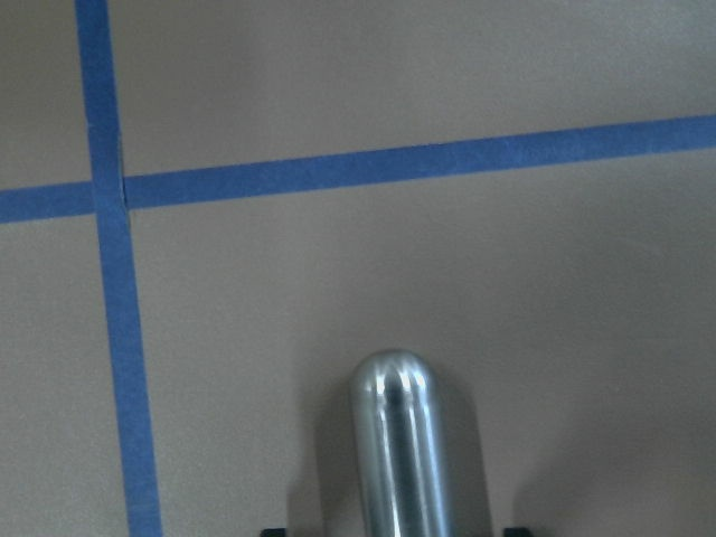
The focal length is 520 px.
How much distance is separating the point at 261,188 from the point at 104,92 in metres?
0.055

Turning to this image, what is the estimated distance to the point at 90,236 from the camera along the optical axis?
0.508 ft

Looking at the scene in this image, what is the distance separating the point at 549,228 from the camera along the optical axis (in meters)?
0.153

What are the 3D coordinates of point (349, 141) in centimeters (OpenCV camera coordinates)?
(-0.3, -3.8, 15.4)

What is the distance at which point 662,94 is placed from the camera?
15.3 cm

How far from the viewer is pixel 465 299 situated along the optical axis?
0.153 meters

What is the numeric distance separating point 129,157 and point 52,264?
39 millimetres

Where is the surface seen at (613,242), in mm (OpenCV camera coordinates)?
(75, -9, 153)

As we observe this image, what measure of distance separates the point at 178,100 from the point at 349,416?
0.350ft

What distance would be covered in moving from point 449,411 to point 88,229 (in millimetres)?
119

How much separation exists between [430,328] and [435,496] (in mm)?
46

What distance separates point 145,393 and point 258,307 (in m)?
0.042

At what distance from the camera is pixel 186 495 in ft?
0.505

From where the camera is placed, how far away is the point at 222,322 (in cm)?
15.4

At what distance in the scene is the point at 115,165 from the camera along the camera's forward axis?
15.5cm

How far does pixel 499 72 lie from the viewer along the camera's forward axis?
0.503ft

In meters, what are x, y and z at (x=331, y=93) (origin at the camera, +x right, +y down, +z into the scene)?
(-0.008, -0.053, 0.154)

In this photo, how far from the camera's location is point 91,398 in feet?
0.506
